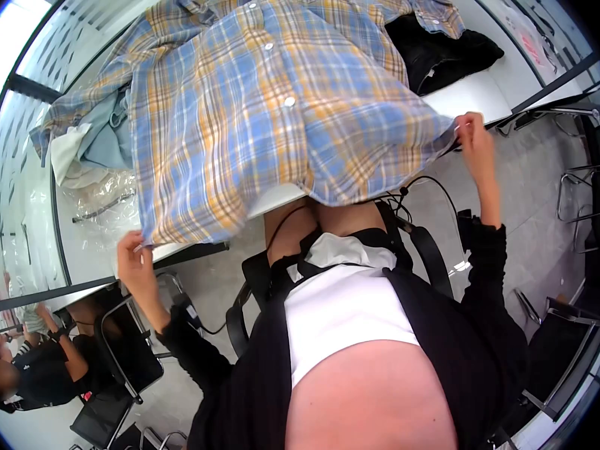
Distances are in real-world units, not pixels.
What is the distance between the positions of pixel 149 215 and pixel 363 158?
13.58 inches

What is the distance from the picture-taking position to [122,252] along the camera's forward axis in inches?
10.60

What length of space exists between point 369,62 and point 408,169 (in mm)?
188

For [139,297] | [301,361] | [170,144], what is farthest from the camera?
[170,144]

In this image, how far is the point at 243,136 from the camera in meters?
0.275

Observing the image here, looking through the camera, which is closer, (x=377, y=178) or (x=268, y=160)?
(x=268, y=160)

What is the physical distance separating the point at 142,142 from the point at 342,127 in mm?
312

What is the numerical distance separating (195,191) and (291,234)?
12.28 inches

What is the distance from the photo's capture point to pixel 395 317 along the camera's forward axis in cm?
19.4

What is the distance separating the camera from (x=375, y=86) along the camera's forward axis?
290 millimetres

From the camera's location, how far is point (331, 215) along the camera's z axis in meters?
0.568

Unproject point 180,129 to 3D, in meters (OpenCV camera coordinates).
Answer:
(-0.187, -0.151, 0.306)

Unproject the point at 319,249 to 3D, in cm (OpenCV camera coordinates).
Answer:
(3.8, 4.9, 45.6)

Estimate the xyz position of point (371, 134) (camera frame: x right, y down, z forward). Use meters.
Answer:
(0.101, -0.124, 0.290)

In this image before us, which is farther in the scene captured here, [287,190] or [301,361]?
[287,190]

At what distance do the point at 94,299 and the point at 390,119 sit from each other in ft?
3.293

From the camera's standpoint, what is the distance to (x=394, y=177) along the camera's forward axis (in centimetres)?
35.5

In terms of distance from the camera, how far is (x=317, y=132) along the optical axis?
0.287m

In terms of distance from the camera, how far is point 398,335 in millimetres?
176

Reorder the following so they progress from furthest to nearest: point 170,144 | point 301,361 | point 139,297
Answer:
point 170,144 > point 139,297 > point 301,361

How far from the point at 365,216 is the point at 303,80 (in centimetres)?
36.0

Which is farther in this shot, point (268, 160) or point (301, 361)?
point (268, 160)

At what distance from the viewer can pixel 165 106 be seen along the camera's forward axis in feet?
1.030
